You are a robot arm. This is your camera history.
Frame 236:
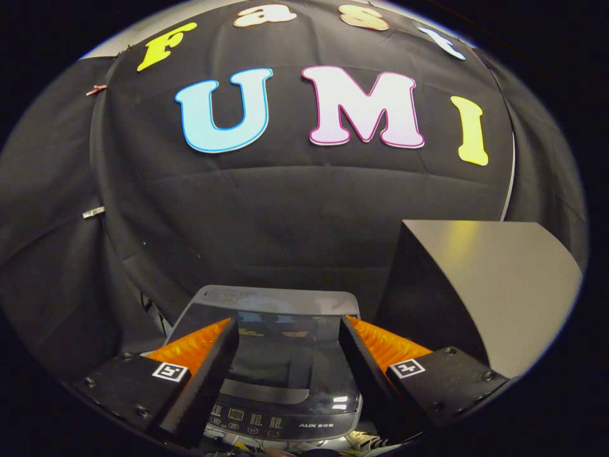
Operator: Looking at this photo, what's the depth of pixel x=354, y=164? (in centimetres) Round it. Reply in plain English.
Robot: 56 cm from the camera.
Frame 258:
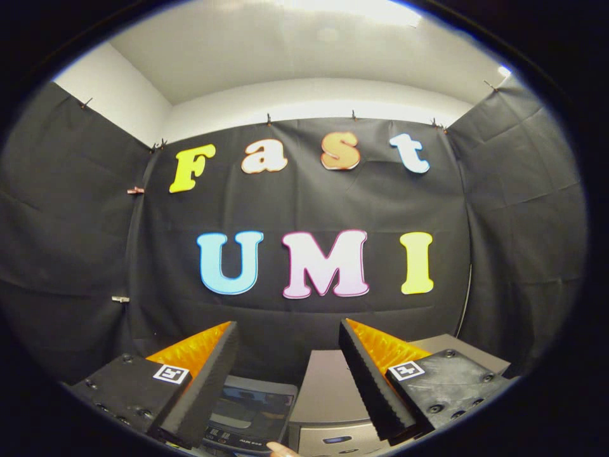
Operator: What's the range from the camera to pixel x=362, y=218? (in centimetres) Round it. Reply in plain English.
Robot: 87 cm.
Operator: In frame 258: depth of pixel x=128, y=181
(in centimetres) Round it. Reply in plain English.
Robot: Pixel x=128, y=181 sits about 92 cm away.
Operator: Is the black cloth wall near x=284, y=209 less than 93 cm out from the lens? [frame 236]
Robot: Yep.
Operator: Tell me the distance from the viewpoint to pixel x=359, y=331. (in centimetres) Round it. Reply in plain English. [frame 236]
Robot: Approximately 12 cm.
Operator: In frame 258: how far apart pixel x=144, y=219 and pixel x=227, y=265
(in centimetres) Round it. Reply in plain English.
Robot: Close to 66 cm.
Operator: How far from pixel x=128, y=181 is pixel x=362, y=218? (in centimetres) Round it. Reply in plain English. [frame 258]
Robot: About 136 cm, straight-line.
